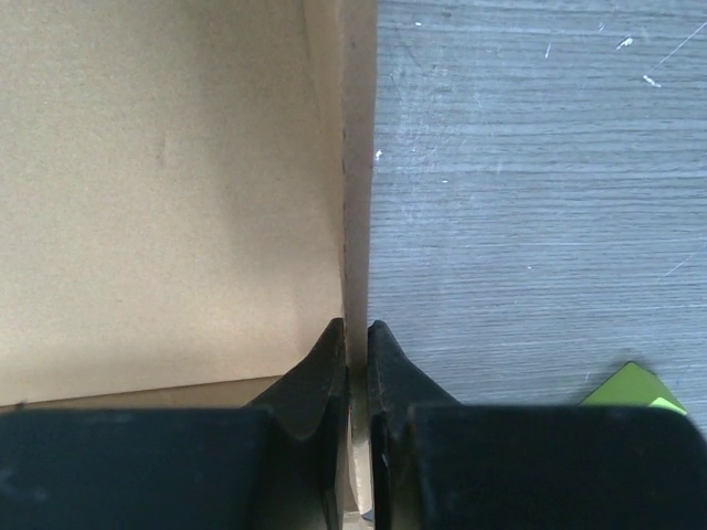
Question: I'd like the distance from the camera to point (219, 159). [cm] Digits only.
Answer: 15.8

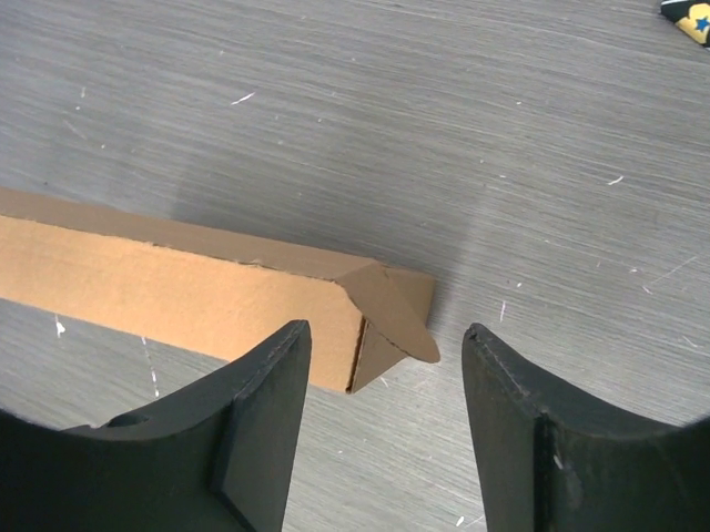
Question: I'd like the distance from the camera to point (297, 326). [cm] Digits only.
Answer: 13.9

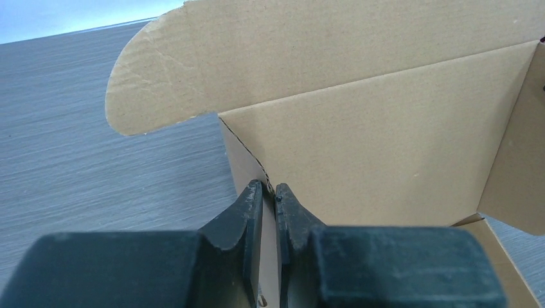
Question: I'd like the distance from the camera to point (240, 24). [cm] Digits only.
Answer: 14.3

